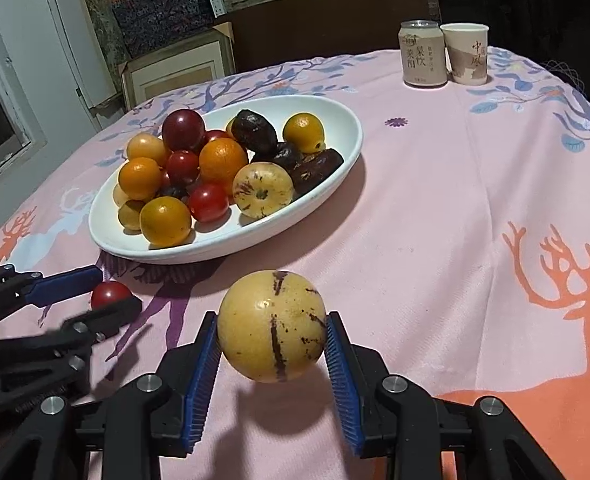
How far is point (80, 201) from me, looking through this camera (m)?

Close to 0.360 m.

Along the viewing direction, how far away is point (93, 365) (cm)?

The camera is 17.7 cm from point (93, 365).

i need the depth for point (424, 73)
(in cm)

Roughly 38.5 cm.

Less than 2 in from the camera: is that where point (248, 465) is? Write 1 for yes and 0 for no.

0

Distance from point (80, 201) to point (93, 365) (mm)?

Around 266 mm.

